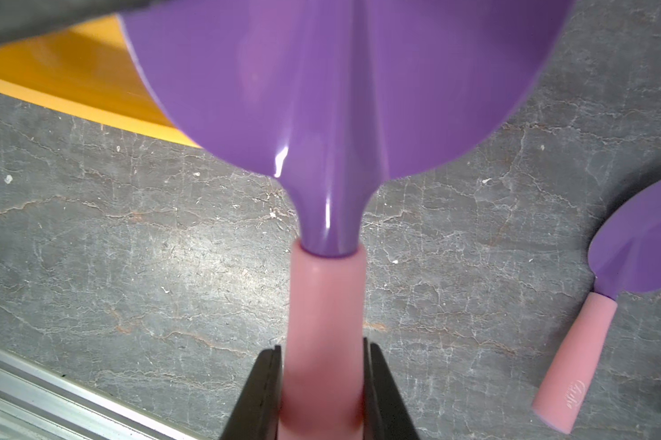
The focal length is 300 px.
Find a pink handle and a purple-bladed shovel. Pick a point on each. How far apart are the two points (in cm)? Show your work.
Pink handle: at (562, 392), depth ≈ 22.7 cm
Purple-bladed shovel: at (645, 246), depth ≈ 23.3 cm
Offset in the image plane ≈ 12.4 cm
Depth offset = 23.3 − 22.7 = 0.6 cm
Straight-line distance = √(offset in the image plane² + depth offset²) = √(12.4² + 0.6²) = 12.4 cm
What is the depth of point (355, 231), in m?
0.070
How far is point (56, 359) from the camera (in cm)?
28.9
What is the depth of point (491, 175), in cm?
24.2
